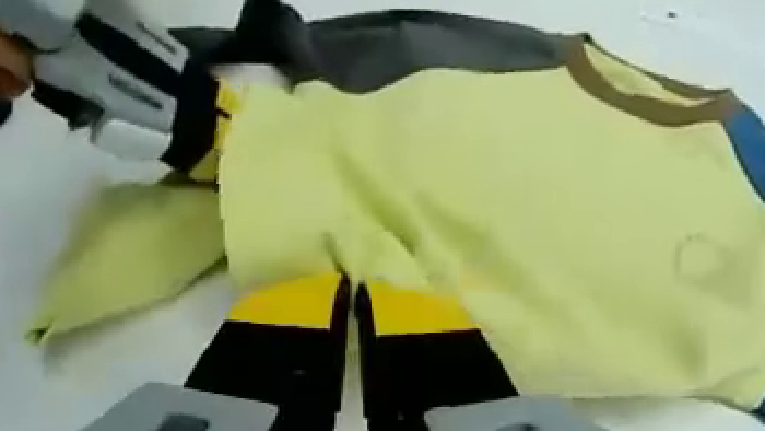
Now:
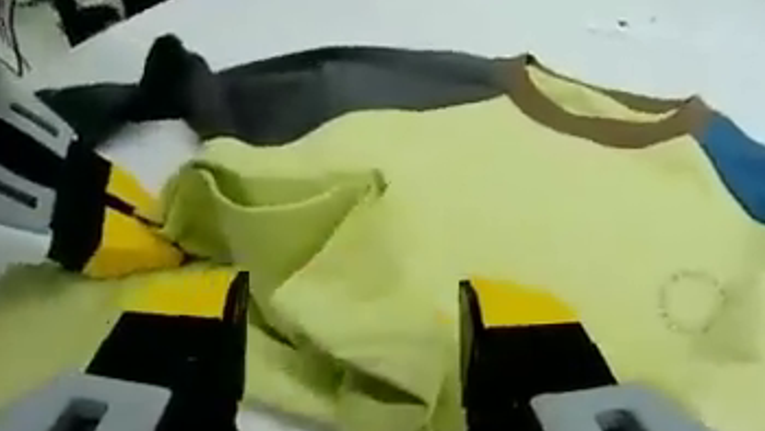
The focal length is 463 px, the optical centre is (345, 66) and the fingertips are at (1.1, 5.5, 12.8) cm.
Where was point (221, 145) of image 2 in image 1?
[313, 88]
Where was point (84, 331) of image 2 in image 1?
[188, 239]
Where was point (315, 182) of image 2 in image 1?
[395, 129]
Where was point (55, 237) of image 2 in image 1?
[173, 140]
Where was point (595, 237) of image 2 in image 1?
[627, 197]
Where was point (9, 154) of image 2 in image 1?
[136, 64]
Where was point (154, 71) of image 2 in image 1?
[249, 18]
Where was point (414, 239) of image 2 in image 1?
[475, 188]
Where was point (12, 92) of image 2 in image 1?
[137, 12]
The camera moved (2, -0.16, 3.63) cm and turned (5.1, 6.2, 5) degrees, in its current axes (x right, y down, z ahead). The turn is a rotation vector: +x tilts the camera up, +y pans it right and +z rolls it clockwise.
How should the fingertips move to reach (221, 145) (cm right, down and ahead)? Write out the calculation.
Match in image 1: (313, 88)
Lens distortion: too large to triangulate
Depth ≈ 24.6 cm
Right of the camera ≈ -6.8 cm
Down from the camera ≈ 4.3 cm
Offset = (right, down, depth) − fingertips = (-6.8, 4.3, 24.6) − (1.1, 5.5, 12.8) = (-7.9, -1.2, 11.8) cm
Between the fingers? no
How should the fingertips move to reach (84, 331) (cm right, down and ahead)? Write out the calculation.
Match in image 1: (188, 239)
Lens distortion: too large to triangulate
Depth ≈ 15.6 cm
Right of the camera ≈ -11.6 cm
Down from the camera ≈ 11.7 cm
Offset = (right, down, depth) − fingertips = (-11.6, 11.7, 15.6) − (1.1, 5.5, 12.8) = (-12.7, 6.2, 2.8) cm
Between the fingers? no
